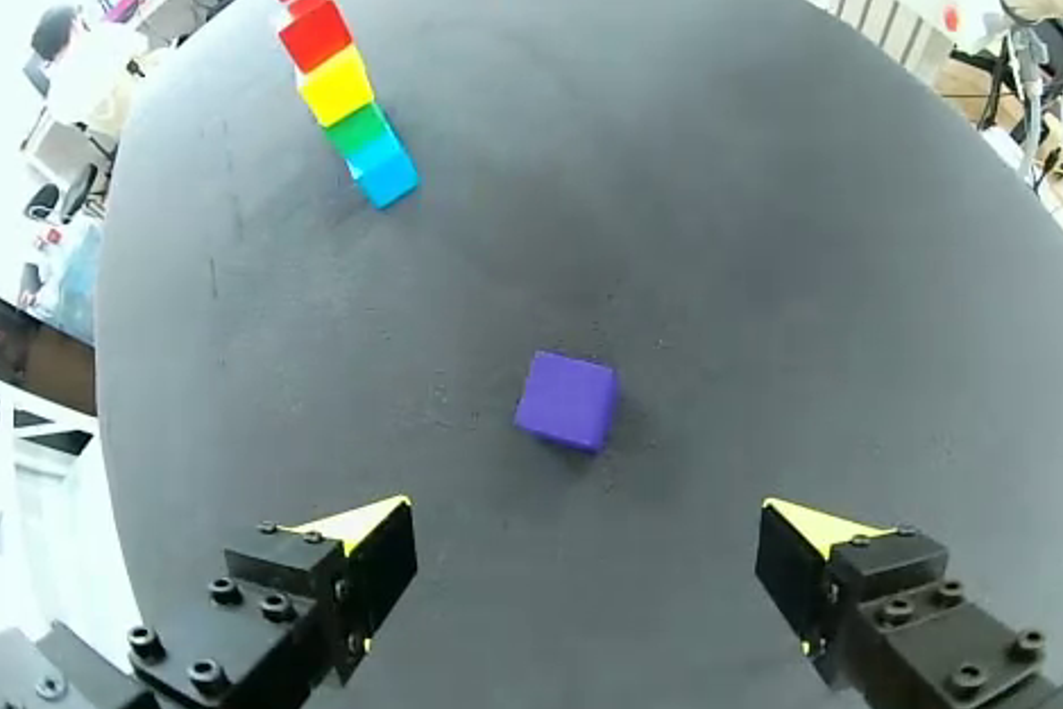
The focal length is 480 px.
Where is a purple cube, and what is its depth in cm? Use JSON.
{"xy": [567, 397], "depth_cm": 17.3}
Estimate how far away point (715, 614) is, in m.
0.16
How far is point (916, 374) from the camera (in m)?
0.19
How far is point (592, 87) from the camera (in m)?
0.27
